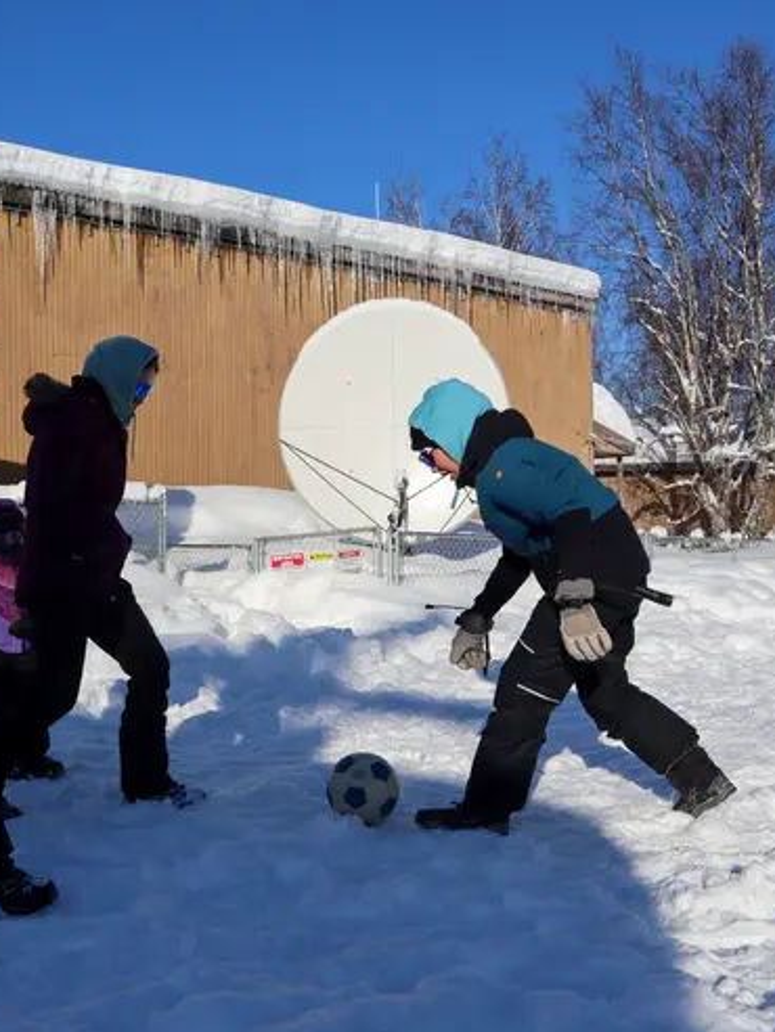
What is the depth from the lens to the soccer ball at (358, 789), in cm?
374.4
